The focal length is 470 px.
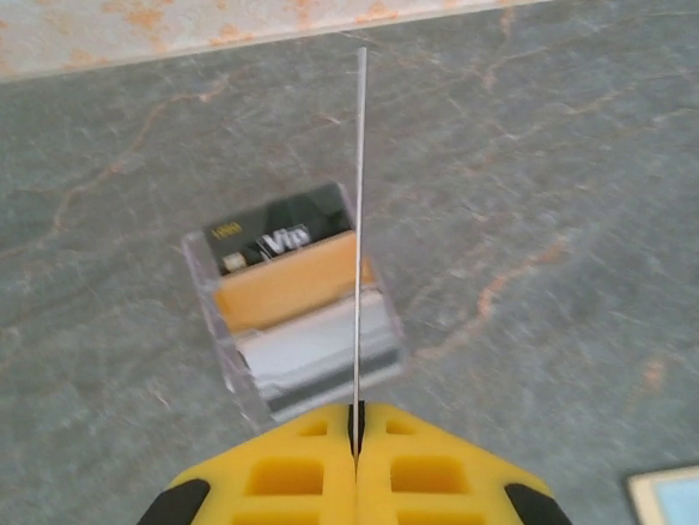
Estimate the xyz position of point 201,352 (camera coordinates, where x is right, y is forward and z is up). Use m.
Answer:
(-0.099, 0.316, -0.061)

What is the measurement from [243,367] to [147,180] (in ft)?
0.618

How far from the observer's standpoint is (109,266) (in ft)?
1.126

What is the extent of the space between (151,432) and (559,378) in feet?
0.860

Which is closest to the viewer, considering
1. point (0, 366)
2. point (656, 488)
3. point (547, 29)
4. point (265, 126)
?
point (656, 488)

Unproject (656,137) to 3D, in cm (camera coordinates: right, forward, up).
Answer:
(24.6, 37.1, 10.0)

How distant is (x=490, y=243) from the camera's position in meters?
0.340

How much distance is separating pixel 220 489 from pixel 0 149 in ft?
1.466

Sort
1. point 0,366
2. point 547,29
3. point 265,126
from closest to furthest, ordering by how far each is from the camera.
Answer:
1. point 0,366
2. point 265,126
3. point 547,29

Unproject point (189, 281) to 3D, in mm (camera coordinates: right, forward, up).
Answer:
(-114, 337, -13)

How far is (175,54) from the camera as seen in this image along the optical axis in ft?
1.398

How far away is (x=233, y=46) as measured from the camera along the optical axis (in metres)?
0.427

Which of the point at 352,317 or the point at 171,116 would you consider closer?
the point at 352,317

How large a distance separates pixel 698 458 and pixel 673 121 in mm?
256

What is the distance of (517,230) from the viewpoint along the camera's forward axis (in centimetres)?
34.3

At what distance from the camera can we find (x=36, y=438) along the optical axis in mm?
298

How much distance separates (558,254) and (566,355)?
0.237 ft

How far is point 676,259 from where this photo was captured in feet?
1.083

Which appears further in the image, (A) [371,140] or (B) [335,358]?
(A) [371,140]

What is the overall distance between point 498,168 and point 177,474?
12.18 inches

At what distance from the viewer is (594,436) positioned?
0.942 feet

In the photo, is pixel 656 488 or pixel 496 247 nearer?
pixel 656 488

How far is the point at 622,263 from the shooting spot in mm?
331
